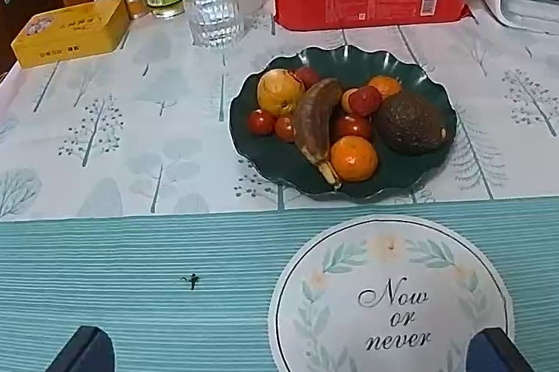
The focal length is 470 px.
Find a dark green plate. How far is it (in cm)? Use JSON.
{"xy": [277, 159], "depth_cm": 47.0}
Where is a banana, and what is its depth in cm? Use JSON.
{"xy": [315, 107], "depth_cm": 45.0}
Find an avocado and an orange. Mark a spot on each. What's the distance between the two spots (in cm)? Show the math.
Avocado: at (408, 121), depth ≈ 42.9 cm
Orange: at (353, 159), depth ≈ 42.9 cm
Offset across the image ≈ 6.5 cm
Depth offset = 42.9 − 42.9 = 0.0 cm
Distance = √(offset across the image² + depth offset²) = √(6.5² + 0.0²) = 6.5 cm
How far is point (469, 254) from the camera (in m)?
0.395
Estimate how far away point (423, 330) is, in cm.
35.6
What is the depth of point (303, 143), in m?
0.431
